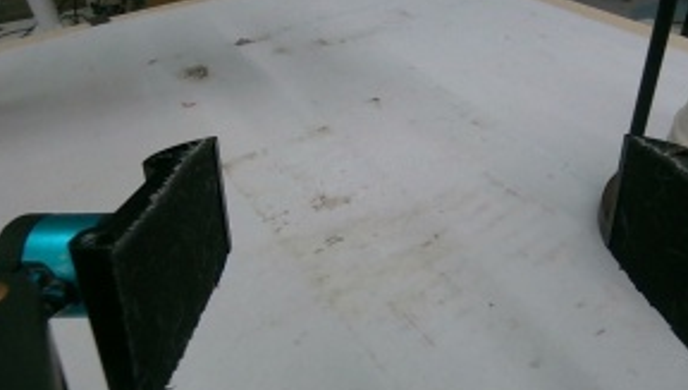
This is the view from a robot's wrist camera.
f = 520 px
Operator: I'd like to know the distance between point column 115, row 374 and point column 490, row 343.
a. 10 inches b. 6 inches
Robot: b
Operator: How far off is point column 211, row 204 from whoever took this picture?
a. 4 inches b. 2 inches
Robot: a
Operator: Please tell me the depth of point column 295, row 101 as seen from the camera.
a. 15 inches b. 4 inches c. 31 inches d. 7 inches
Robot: a
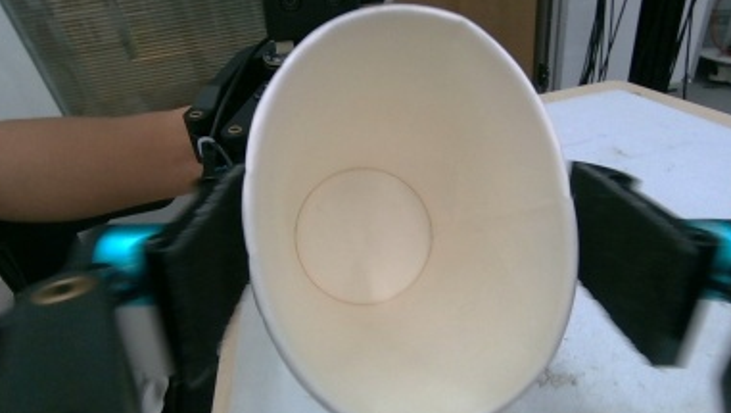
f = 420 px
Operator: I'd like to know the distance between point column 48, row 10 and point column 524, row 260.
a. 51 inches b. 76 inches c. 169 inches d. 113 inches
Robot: b
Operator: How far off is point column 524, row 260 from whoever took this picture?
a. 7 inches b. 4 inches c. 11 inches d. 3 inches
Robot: b
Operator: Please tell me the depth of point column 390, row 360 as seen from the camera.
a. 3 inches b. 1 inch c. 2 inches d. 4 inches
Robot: d
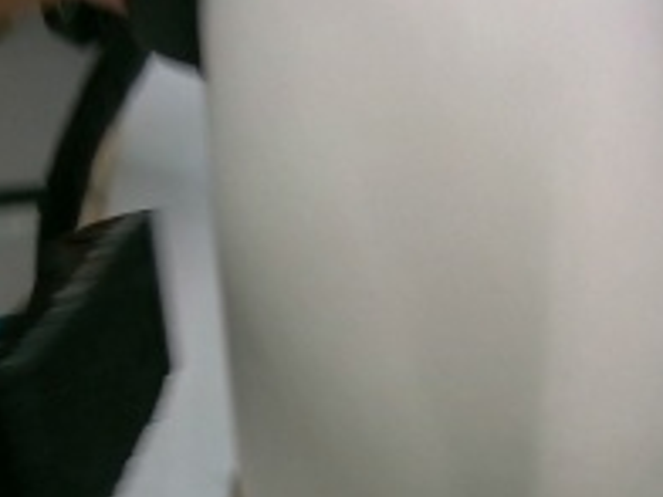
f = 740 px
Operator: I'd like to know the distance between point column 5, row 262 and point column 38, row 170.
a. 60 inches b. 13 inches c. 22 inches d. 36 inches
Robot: b
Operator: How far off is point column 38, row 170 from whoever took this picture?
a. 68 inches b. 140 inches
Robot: a
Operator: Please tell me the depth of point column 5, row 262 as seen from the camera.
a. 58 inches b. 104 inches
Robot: a
